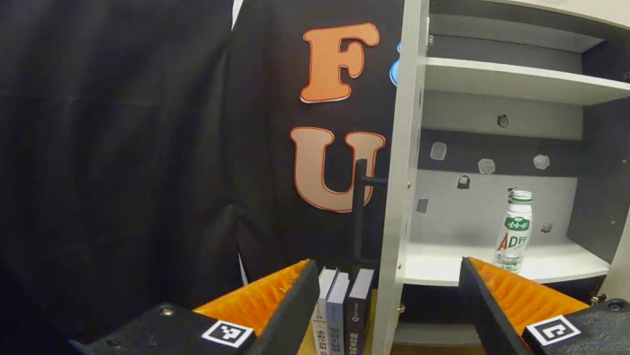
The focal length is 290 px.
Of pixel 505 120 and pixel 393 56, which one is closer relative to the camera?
pixel 505 120

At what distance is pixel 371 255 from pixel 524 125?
0.679 metres

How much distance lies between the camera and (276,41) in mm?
950

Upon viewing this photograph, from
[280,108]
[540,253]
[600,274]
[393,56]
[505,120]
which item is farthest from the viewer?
[280,108]

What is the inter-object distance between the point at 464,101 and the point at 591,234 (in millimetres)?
534

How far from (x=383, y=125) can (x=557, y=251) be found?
654mm

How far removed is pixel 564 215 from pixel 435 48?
0.667 m

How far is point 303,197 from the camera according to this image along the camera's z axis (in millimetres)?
1011

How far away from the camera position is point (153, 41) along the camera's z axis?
680 millimetres

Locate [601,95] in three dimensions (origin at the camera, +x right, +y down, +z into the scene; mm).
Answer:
(618, -175, 370)

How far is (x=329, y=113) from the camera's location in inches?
35.83

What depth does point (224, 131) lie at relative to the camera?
3.286 ft

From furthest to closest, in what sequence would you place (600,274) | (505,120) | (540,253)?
(505,120) > (540,253) > (600,274)

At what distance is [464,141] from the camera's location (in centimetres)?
65.6

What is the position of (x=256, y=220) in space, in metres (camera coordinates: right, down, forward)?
(-0.220, 0.183, 1.052)

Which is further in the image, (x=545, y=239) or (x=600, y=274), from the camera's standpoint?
(x=545, y=239)

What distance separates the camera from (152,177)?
0.762m

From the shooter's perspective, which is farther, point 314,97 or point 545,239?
point 314,97

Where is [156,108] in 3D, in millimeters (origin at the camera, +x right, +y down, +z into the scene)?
(-486, -195, 744)

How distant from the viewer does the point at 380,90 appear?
0.839 metres

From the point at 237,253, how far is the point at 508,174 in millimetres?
979

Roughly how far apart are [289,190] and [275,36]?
639mm

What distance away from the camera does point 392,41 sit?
81.5cm
